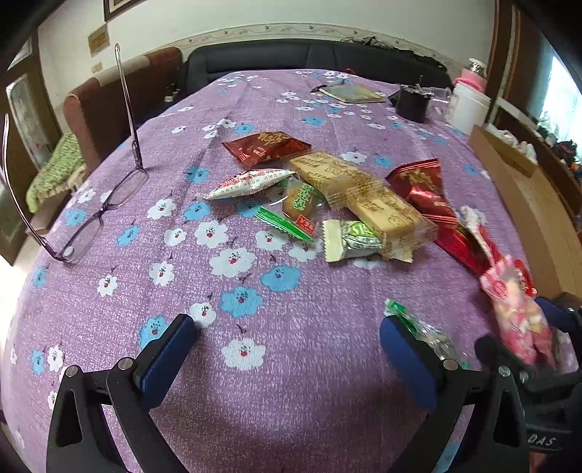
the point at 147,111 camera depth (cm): 143.4
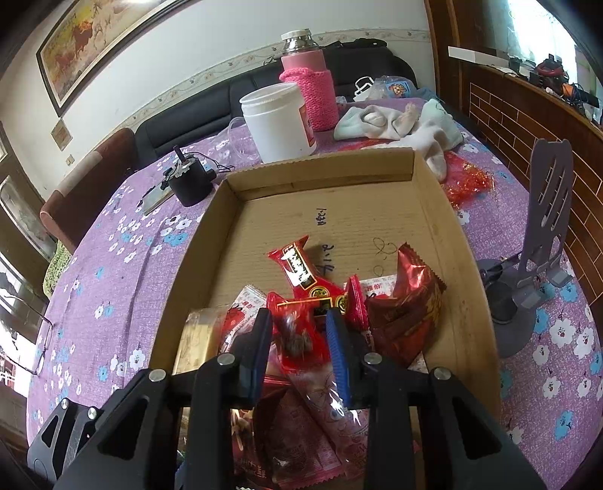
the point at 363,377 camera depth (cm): 7.0
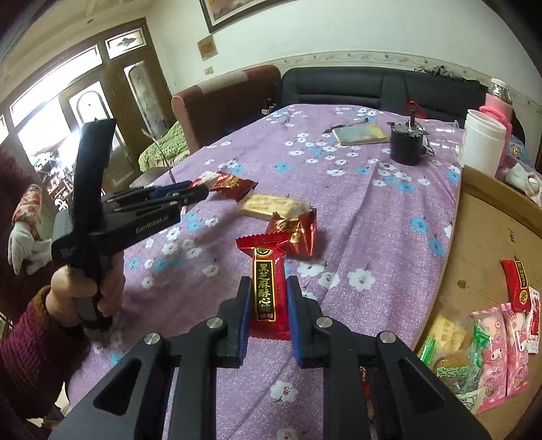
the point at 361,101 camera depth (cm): 108.0
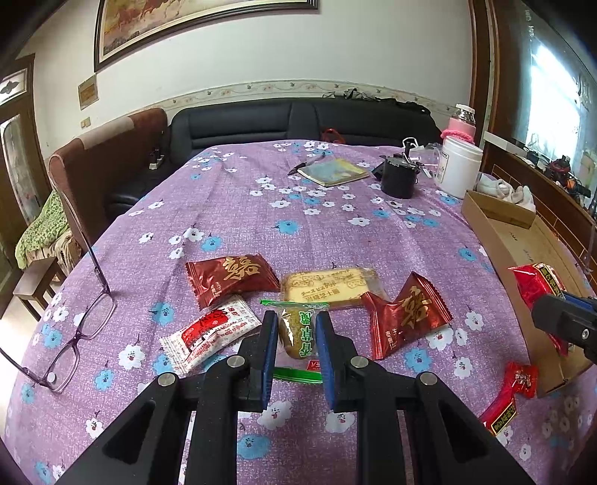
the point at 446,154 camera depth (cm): 32.8
